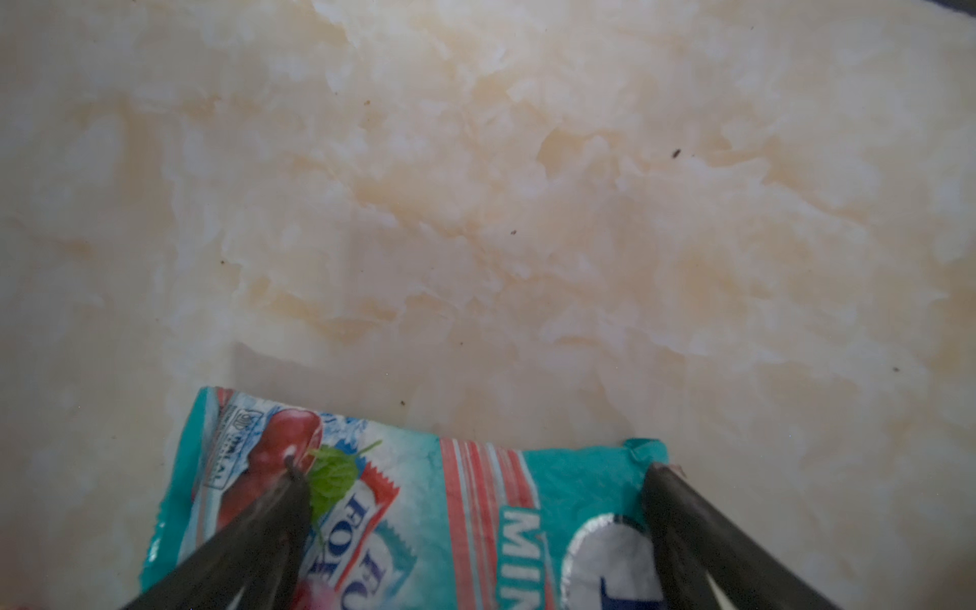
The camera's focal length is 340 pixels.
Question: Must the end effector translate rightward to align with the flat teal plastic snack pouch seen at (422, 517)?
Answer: No

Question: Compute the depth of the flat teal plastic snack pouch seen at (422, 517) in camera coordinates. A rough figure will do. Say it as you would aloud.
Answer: Nine centimetres

